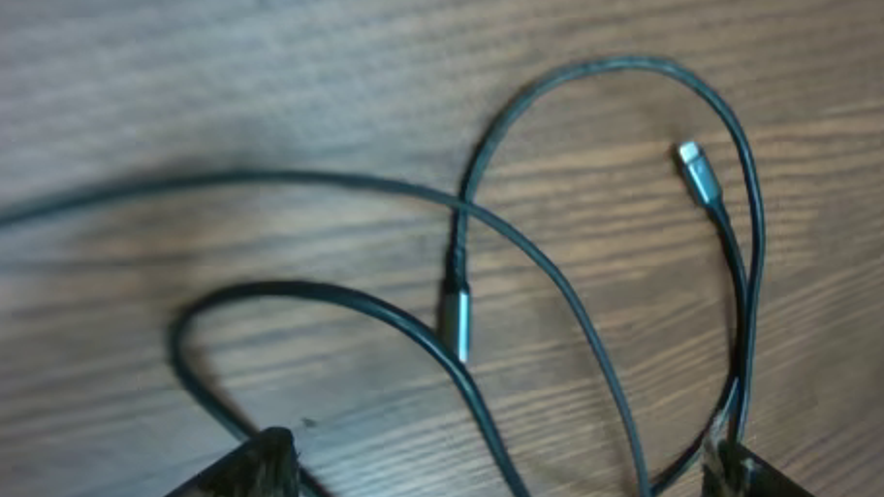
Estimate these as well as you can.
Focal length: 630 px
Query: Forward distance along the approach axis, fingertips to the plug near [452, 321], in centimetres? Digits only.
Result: 12.0
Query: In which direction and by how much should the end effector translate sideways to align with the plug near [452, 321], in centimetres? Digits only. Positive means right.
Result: -2.0
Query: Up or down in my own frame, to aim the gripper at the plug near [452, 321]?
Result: down
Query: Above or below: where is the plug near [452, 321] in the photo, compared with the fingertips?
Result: above
